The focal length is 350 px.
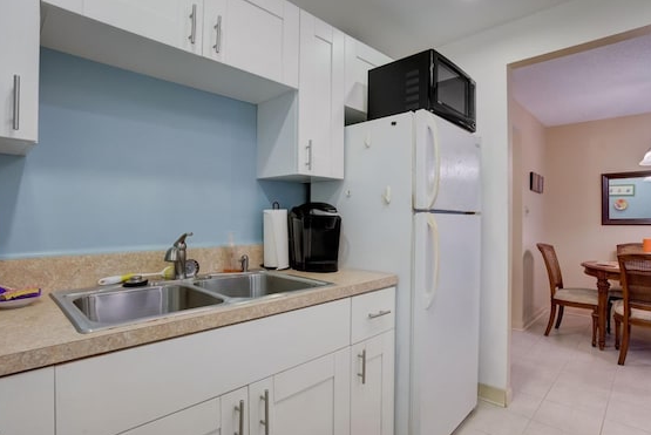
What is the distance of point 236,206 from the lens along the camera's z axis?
183 cm

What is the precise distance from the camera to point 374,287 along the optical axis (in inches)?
60.3

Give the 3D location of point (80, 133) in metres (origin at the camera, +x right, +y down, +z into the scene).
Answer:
(-0.95, -0.33, 1.35)

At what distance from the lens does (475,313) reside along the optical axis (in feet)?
6.62

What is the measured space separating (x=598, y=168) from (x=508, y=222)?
3.21m

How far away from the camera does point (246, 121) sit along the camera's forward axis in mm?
1880

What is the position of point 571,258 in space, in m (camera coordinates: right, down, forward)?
(3.20, 0.53, 4.53)

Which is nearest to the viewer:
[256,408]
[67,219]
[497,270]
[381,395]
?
[256,408]

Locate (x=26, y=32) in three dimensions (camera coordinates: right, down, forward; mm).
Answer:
(-836, -518, 980)

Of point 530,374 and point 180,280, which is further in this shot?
point 530,374

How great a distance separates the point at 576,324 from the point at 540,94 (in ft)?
8.54

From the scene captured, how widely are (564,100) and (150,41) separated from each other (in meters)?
4.04

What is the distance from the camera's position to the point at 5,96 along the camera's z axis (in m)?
0.95

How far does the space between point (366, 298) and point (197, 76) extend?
121 cm

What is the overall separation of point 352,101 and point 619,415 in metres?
2.42

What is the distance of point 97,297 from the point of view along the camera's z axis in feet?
4.03

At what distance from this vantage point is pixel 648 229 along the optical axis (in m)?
4.07

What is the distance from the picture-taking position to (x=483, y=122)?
2.31 metres

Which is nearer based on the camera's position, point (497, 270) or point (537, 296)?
point (497, 270)

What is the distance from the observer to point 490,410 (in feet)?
6.97

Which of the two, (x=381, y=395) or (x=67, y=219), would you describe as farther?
(x=381, y=395)

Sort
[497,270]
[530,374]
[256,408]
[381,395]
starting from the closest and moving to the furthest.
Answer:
1. [256,408]
2. [381,395]
3. [497,270]
4. [530,374]

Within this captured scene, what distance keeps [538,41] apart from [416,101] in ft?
3.32
